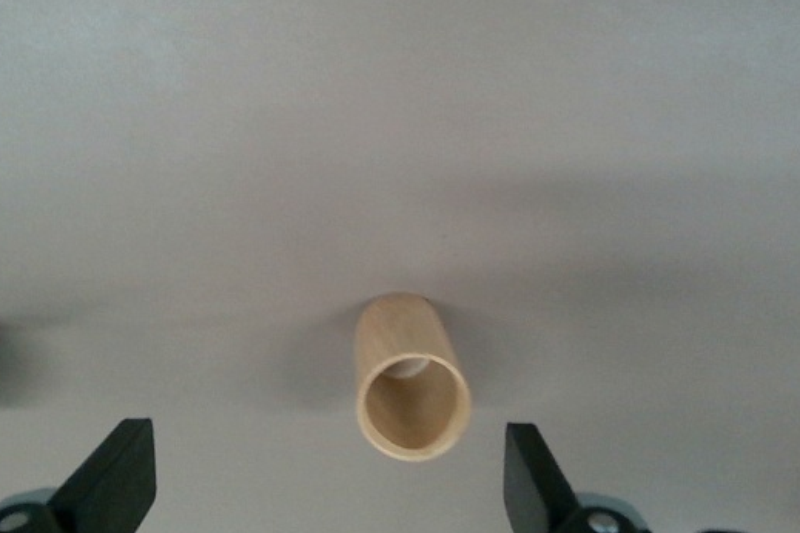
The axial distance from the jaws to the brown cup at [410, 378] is 34 cm.
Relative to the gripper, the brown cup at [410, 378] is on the right.
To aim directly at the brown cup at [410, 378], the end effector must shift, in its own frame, down.
